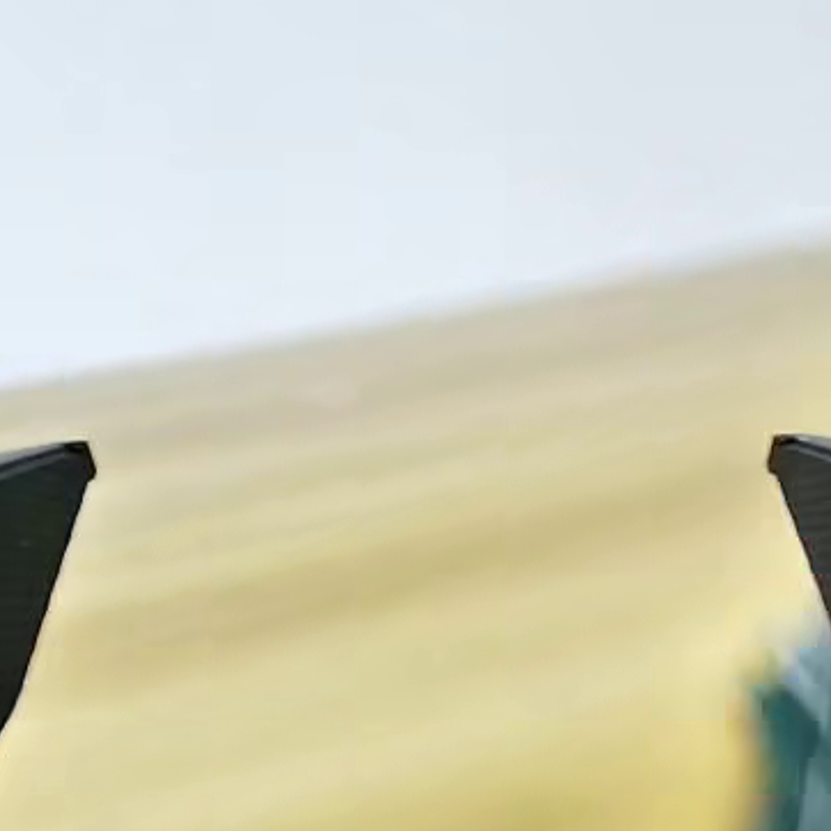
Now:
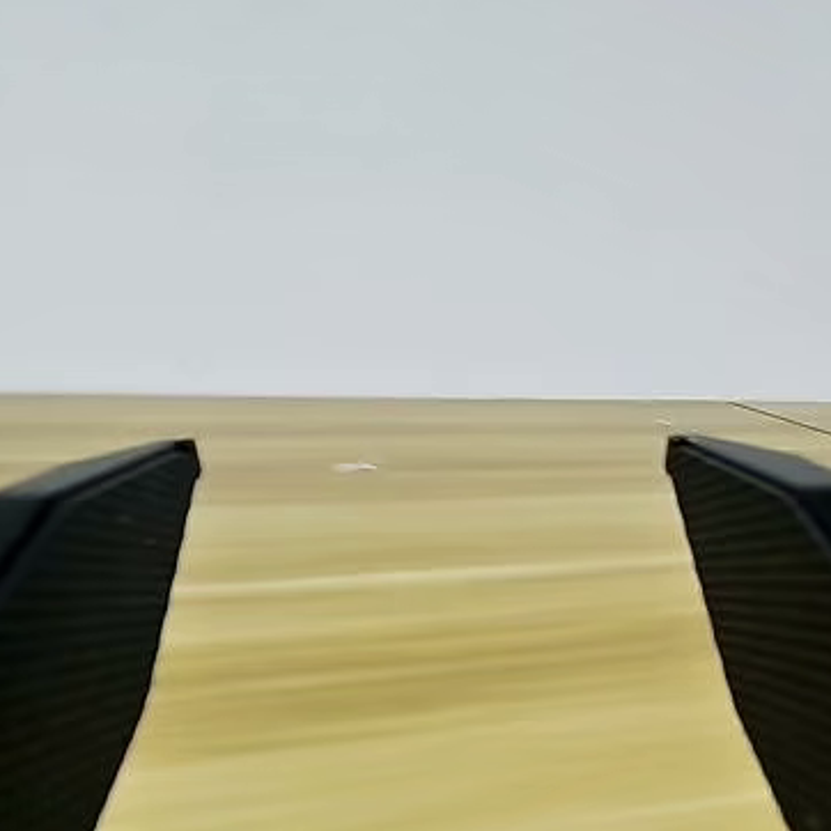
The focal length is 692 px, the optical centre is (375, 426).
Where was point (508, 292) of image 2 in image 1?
[440, 168]
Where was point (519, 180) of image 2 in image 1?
[423, 40]
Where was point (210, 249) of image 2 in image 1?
[119, 193]
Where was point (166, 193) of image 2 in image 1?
[60, 146]
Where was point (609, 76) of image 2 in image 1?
out of view
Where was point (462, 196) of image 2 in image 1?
[365, 74]
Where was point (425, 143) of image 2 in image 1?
[311, 25]
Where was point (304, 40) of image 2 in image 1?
out of view
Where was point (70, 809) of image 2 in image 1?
on the gripper
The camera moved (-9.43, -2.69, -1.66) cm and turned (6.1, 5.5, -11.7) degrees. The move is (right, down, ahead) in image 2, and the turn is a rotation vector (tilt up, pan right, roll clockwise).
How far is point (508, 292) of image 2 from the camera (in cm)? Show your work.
In image 1: (440, 168)
Lens distortion: small
Without the rotation = (440, 168) rotated by (-6.1, -5.5, 11.7) degrees = (414, 261)
Shift in x = 414 − 508 = -94 px
Pixels from centre = 414 − 375 = 39 px
Depth = (focal length × move right − pixels from centre × move ahead) ÷ shift = (692 × (-9.43) − 39 × (-1.66)) ÷ (-94) = (-6525.56 − (-64.74)) ÷ (-94) = -6460.82 ÷ (-94) = 68.7 cm
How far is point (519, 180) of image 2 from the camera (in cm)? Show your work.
In image 1: (423, 40)
Lens distortion: small
Without the rotation = (423, 40) rotated by (-6.1, -5.5, 11.7) degrees = (422, 143)
Shift in x = 422 − 519 = -97 px
Pixels from centre = 422 − 375 = 47 px
Depth = (focal length × move right − pixels from centre × move ahead) ÷ shift = (692 × (-9.43) − 47 × (-1.66)) ÷ (-97) = (-6525.56 − (-78.02)) ÷ (-97) = -6447.54 ÷ (-97) = 66.5 cm
